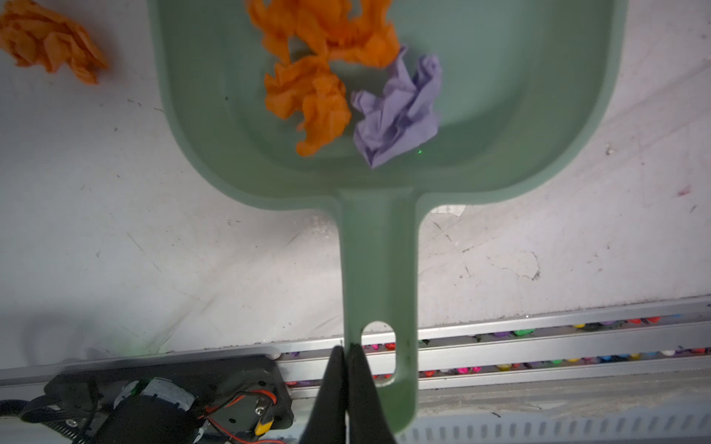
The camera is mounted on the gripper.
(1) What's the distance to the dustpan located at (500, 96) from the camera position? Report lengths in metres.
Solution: 0.10 metres
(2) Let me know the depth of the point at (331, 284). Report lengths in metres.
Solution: 0.15 metres
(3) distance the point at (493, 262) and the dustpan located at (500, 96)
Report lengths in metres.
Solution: 0.08 metres
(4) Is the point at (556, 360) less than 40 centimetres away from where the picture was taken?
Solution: Yes
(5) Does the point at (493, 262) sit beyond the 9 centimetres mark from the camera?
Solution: Yes
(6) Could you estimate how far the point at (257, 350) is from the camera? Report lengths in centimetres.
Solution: 18 centimetres
